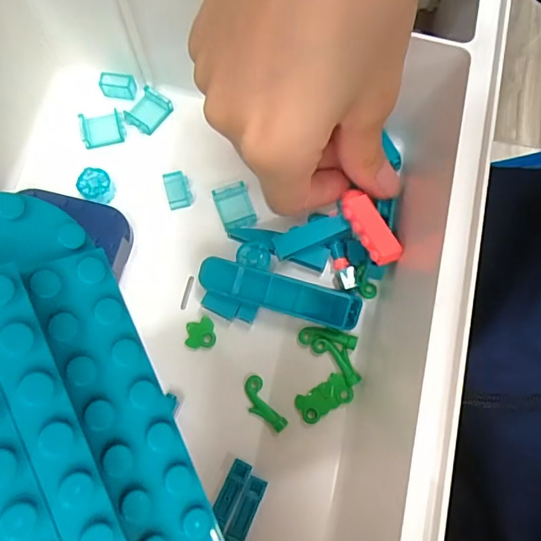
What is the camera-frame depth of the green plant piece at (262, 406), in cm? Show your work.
Edge pixels: (246, 378), (279, 432)
Actual span across the line of sight ≈ 2.7 cm
Span in the image = sqrt((279 - 246)^2 + (432 - 378)^2) = 63 px
Focal length ≈ 490 px
Distance from the camera = focal length * actual span / span in the image = 490 * 2.7 / 63 = 21.0 cm
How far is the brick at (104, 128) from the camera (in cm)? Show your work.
Edge pixels: (80, 134), (124, 127)
Actual span across the line of sight ≈ 2.2 cm
Span in the image = sqrt((124 - 80)^2 + (134 - 127)^2) = 45 px
Distance from the camera = focal length * actual span / span in the image = 490 * 2.2 / 45 = 24.0 cm
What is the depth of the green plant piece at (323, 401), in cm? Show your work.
Edge pixels: (299, 413), (348, 383)
Actual span across the line of sight ≈ 2.4 cm
Span in the image = sqrt((348 - 299)^2 + (413 - 383)^2) = 57 px
Distance from the camera = focal length * actual span / span in the image = 490 * 2.4 / 57 = 20.6 cm
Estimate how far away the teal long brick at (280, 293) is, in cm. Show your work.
Edge pixels: (199, 281), (356, 324)
Actual span across the line of sight ≈ 7.2 cm
Span in the image = sqrt((356 - 199)^2 + (324 - 281)^2) = 163 px
Distance from the camera = focal length * actual span / span in the image = 490 * 7.2 / 163 = 21.6 cm
